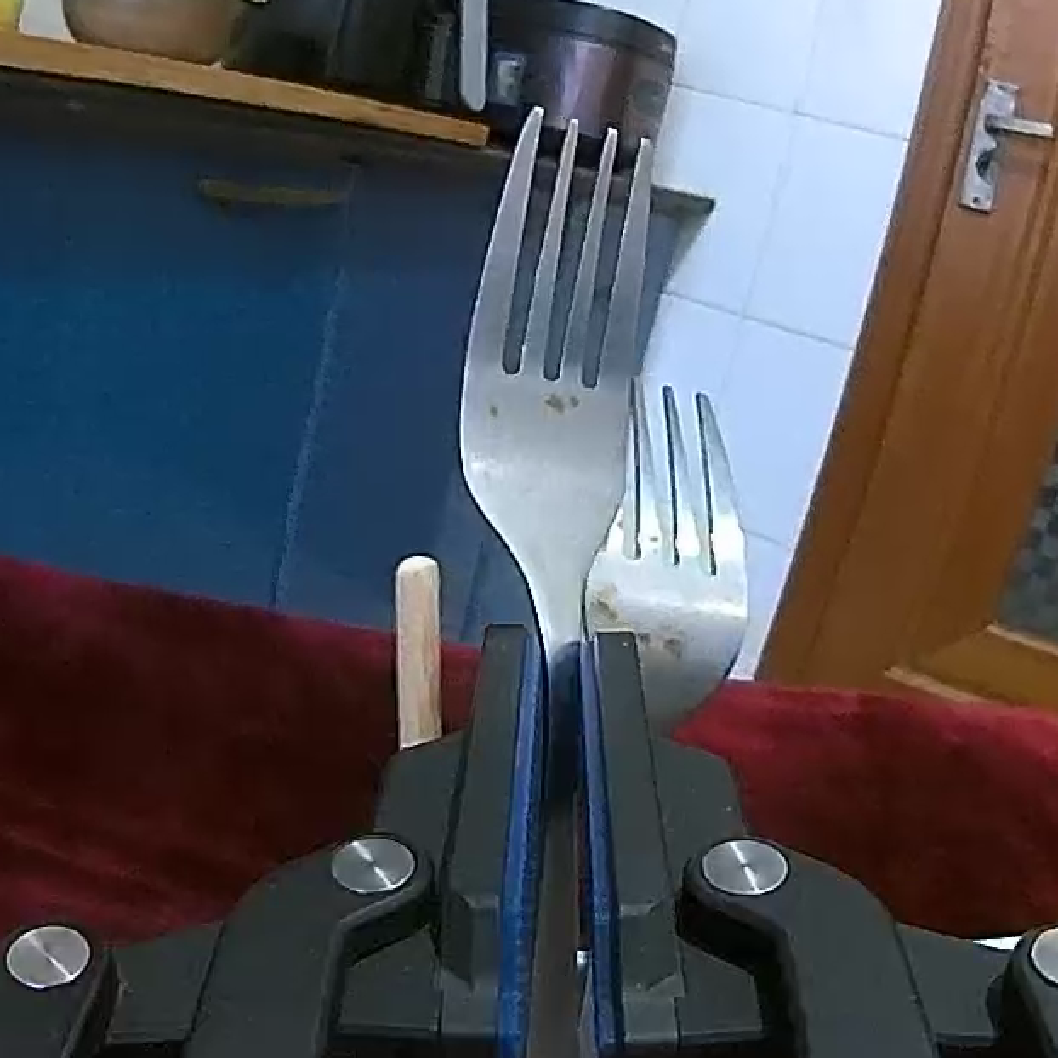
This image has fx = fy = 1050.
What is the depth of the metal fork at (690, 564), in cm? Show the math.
Physical span: about 2.0 cm
Endpoints: (608, 541), (745, 580)
Span in pixels = sqrt((745 - 608)^2 + (580 - 541)^2) = 142 px
Depth = focal length * physical span / span in pixels = 1050 * 2.0 / 142 = 14.8 cm
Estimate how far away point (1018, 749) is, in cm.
42.6
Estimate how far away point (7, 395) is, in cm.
54.6
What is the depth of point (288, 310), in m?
0.76
